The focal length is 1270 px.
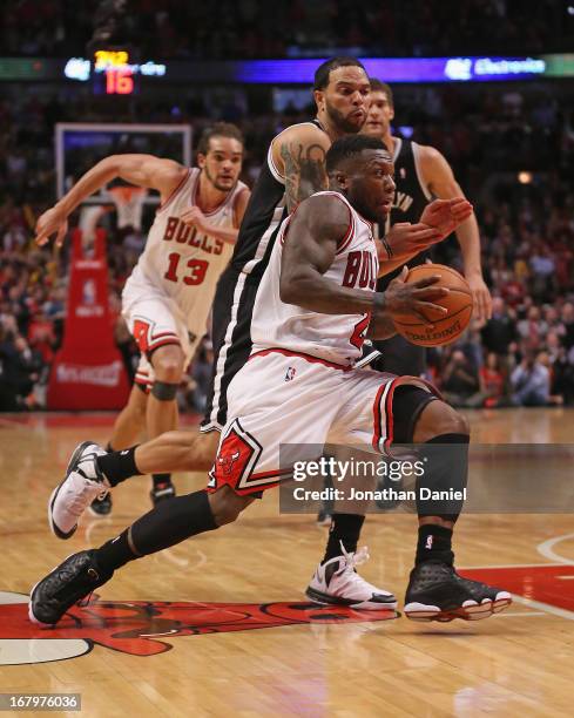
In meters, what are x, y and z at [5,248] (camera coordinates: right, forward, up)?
(-4.58, 20.62, 1.80)

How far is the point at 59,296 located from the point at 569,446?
825 centimetres

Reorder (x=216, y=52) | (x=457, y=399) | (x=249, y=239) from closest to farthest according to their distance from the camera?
(x=249, y=239) → (x=457, y=399) → (x=216, y=52)

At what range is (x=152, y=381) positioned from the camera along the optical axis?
24.2 ft

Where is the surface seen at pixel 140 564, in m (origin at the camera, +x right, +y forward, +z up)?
(-0.65, 5.61, -0.91)

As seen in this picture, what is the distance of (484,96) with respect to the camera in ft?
88.7

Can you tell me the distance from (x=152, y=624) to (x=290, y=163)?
181 centimetres

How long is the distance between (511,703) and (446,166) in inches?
149

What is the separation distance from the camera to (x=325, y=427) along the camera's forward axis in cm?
435

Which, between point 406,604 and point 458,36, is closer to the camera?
point 406,604

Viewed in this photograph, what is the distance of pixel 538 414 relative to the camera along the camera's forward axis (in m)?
15.3

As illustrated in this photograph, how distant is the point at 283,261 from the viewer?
4.31m

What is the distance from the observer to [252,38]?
24.8 metres

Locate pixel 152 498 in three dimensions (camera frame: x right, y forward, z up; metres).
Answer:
(-0.78, 7.32, -0.80)

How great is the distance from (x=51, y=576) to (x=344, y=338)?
132cm

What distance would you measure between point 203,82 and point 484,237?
599 cm

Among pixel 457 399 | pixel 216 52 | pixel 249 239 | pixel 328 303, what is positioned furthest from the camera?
pixel 216 52

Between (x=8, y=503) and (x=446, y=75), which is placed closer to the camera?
(x=8, y=503)

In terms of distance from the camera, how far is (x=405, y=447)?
444 cm

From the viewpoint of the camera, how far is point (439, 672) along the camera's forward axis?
3721mm

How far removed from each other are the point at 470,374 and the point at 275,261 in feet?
39.6

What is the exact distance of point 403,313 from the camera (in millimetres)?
4172

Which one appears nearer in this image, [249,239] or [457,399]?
[249,239]
